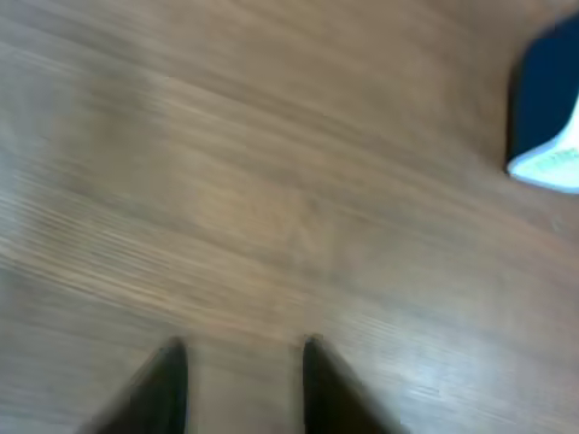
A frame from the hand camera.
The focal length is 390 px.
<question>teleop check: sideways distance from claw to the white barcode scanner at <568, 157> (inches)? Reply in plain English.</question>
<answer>Seen from the wrist camera, the white barcode scanner at <568, 157> is offset from the fingertips by 9.0 in to the right.</answer>
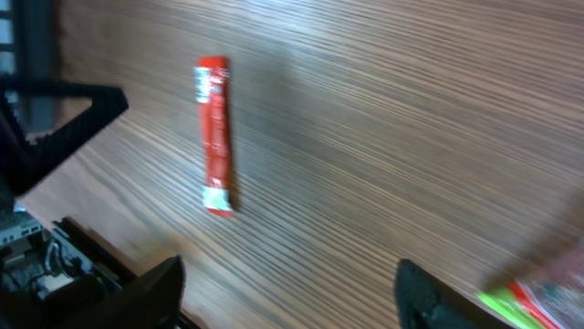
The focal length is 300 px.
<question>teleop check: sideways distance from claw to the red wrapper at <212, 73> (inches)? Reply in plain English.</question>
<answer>Seen from the wrist camera, the red wrapper at <212, 73> is offset from the fingertips by 2.9 in to the left.</answer>
